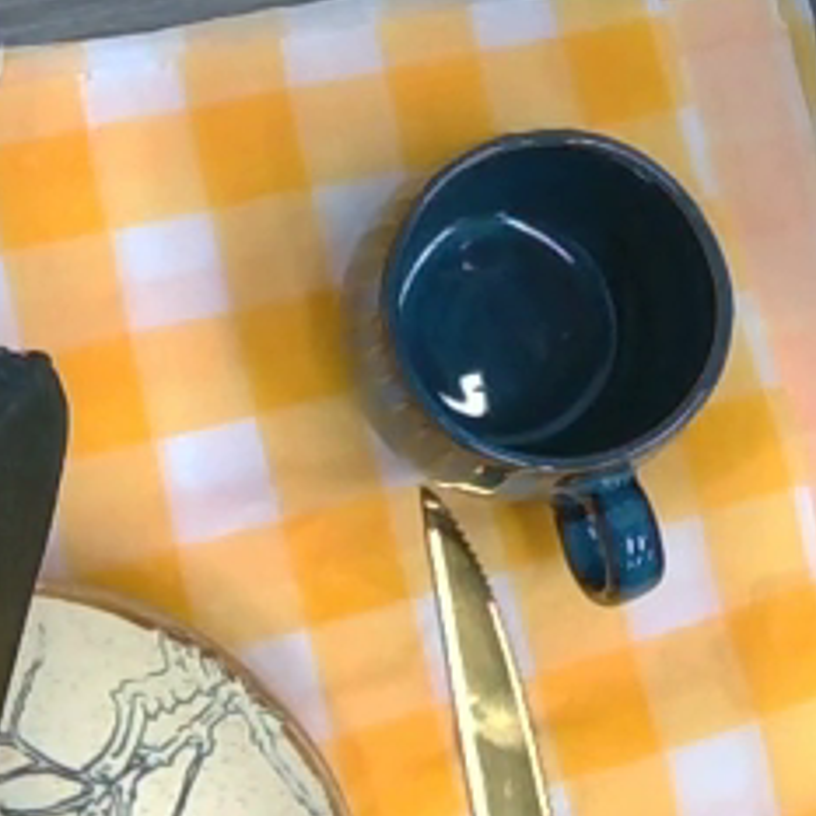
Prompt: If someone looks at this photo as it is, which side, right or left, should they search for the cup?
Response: right

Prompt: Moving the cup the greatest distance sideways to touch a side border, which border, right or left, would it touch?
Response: left

